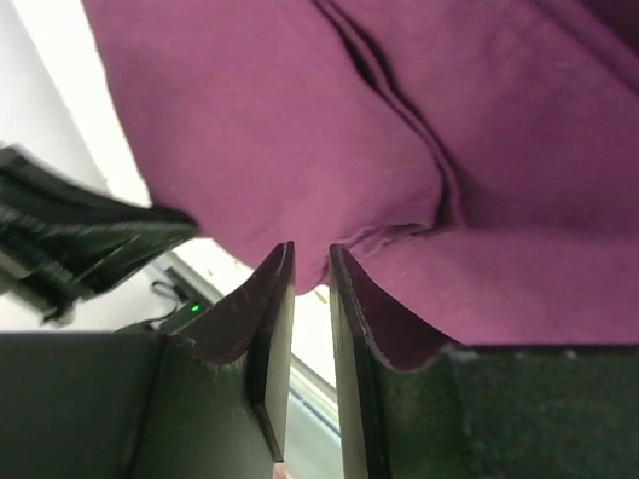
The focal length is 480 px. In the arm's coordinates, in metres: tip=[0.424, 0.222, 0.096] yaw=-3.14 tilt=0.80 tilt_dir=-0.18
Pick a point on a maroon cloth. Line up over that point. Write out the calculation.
Maroon cloth: at (366, 74)
Spot straight below the gripper: (394, 190)
Offset right in the picture ≈ -0.021 m
Offset up in the picture ≈ 0.036 m
Picture right, in the arm's axes = (cos(yaw), sin(yaw)) = (cos(-3.14), sin(-3.14)) = (-1.000, -0.002)
Picture up, in the arm's axes = (-sin(yaw), cos(yaw)) = (0.002, -1.000)
Move = offset right × picture right + offset up × picture up = -0.021 × (-1.000, -0.002) + 0.036 × (0.002, -1.000) = (0.021, -0.036) m
Goal = tip + move = (0.424, 0.222) + (0.021, -0.036) = (0.445, 0.186) m
Distance to move = √(0.021² + (-0.036)²) = 0.042 m
Lined up before moving (within 0.02 m)? 0.042 ≥ 0.02, so no
